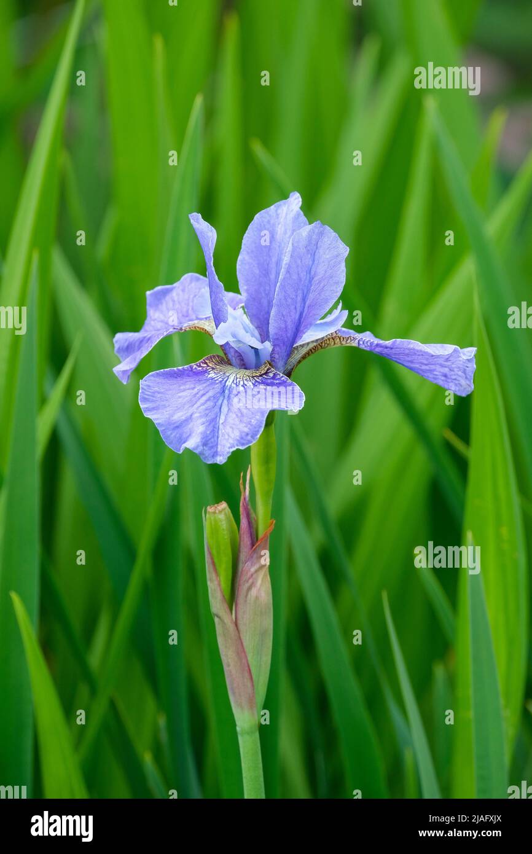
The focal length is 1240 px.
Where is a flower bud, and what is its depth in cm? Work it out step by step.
Position in the image: (223, 545)
Endpoints: (218, 504), (230, 607)
Span in pixels = √((230 − 218)² + (607 − 504)²) = 104 px
Actual span ≈ 2.2 cm
Distance = focal length × actual span ÷ span in pixels = 1240 × 2.2 ÷ 104 = 26.2 cm
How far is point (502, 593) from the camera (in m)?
0.327
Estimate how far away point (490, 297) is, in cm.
37.1
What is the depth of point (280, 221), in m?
0.269
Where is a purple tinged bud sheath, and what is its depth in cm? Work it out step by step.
Position in the image: (257, 613)
Endpoints: (258, 714), (269, 524)
Span in pixels = √((269 − 258)² + (714 − 524)²) = 190 px
Actual span ≈ 4.0 cm
Distance = focal length × actual span ÷ span in pixels = 1240 × 4.0 ÷ 190 = 26.1 cm
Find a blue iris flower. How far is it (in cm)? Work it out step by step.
Position in the image: (260, 334)
Endpoints: (121, 380), (472, 349)
Span in pixels = √((472 − 121)² + (380 − 349)²) = 352 px
Actual span ≈ 7.3 cm
Distance = focal length × actual span ÷ span in pixels = 1240 × 7.3 ÷ 352 = 25.7 cm
